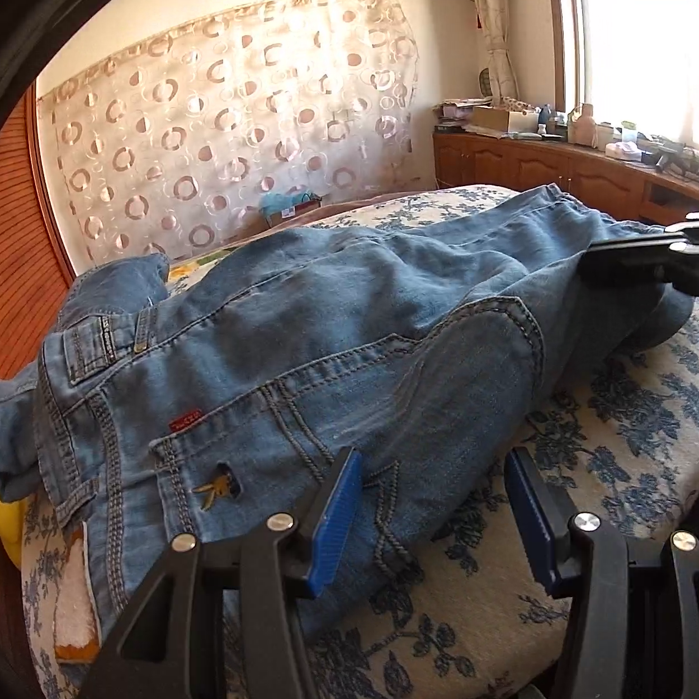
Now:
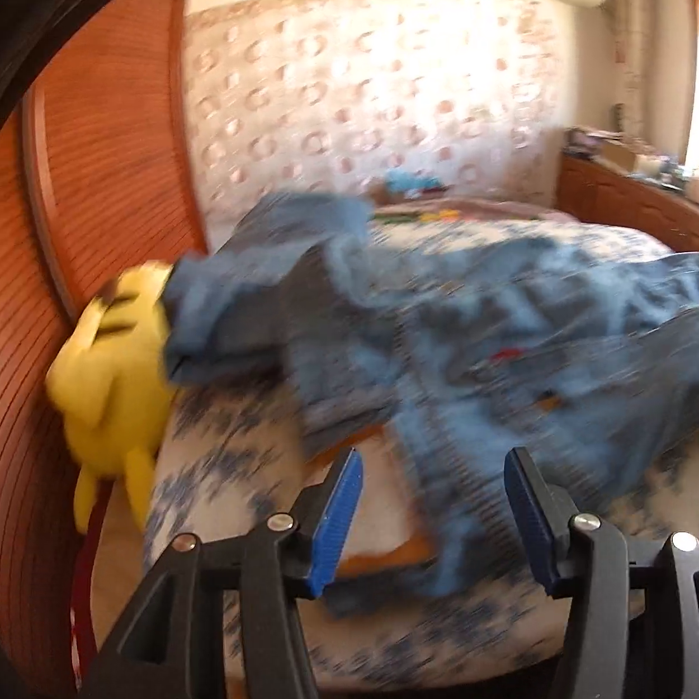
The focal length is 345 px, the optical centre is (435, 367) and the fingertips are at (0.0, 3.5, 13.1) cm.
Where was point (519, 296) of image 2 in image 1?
[216, 330]
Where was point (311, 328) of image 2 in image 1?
[47, 428]
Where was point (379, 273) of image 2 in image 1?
[86, 352]
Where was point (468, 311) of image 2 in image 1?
[153, 370]
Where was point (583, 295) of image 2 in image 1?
[296, 302]
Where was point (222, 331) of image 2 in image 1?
[18, 444]
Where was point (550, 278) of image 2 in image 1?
[264, 288]
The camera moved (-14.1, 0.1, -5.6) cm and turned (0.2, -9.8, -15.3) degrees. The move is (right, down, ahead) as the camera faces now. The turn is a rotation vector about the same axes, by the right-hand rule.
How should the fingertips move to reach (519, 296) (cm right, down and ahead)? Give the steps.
Same point in image 1: (216, 330)
Lens distortion: too large to triangulate
Depth: about 22.9 cm
Right of the camera: about 5.8 cm
Down from the camera: about -4.9 cm
From the fingertips = (right, down, depth) - fingertips = (5.8, -4.9, 22.9) - (0.0, 3.5, 13.1) = (5.8, -8.4, 9.8) cm
Would the fingertips close on that exact spot? no
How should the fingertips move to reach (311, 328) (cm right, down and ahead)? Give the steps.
Same point in image 1: (47, 428)
Lens distortion: too large to triangulate
Depth: about 19.3 cm
Right of the camera: about -7.3 cm
Down from the camera: about -2.3 cm
From the fingertips = (right, down, depth) - fingertips = (-7.3, -2.3, 19.3) - (0.0, 3.5, 13.1) = (-7.3, -5.8, 6.2) cm
Would the fingertips close on that exact spot? no
